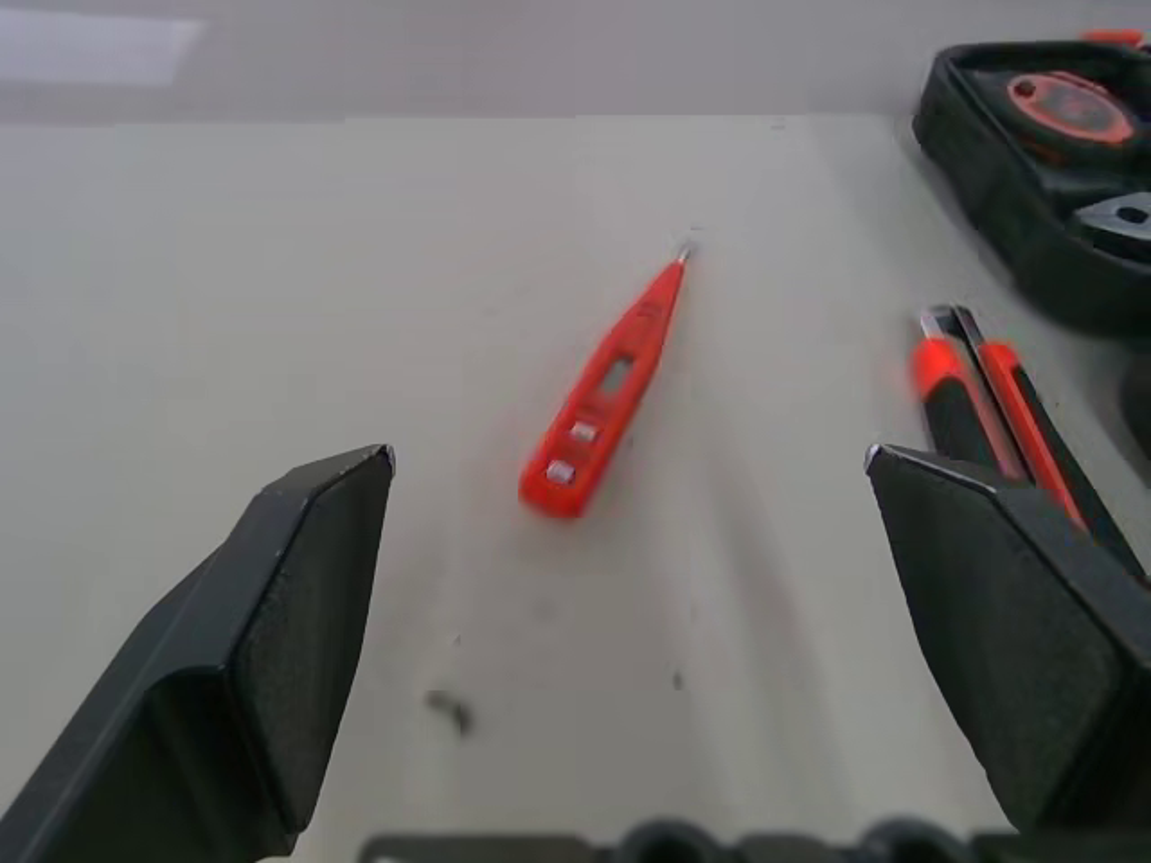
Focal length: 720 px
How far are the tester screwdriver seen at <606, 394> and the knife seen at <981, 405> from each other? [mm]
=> 104 mm.
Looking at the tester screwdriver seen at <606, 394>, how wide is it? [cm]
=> 1.8 cm.
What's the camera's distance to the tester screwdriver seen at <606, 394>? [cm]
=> 19.5 cm.
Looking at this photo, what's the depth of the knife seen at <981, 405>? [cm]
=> 19.7 cm.
